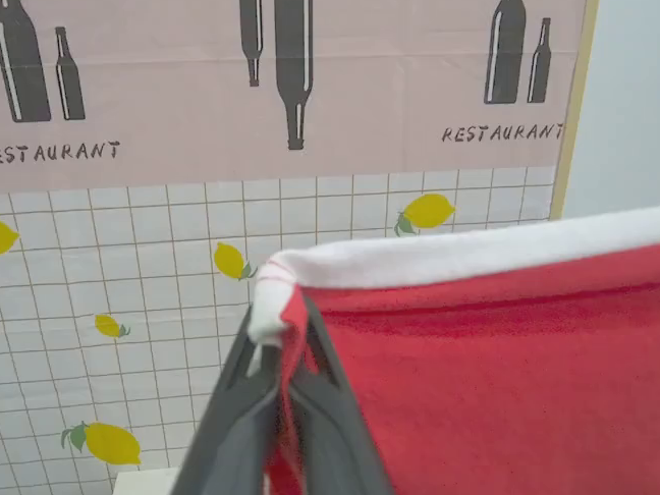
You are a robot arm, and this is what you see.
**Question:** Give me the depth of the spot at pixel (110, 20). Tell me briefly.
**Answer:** The depth is 542 millimetres.

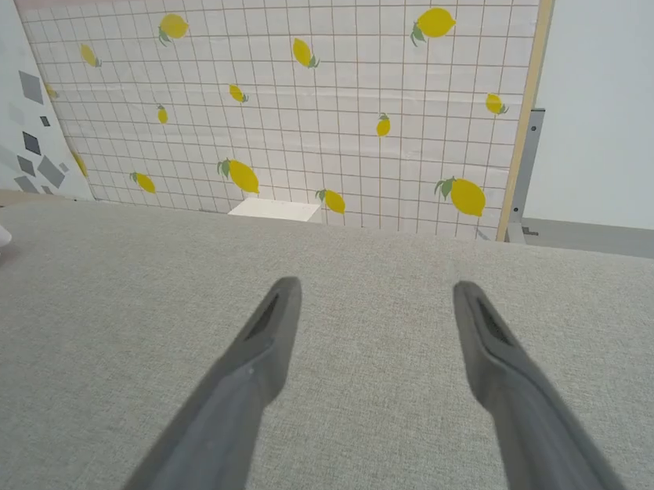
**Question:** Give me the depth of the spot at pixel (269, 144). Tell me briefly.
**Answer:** The depth is 983 millimetres.

